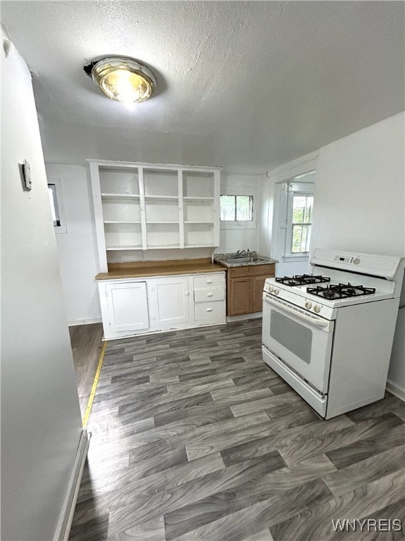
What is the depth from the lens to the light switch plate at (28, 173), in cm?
93.3
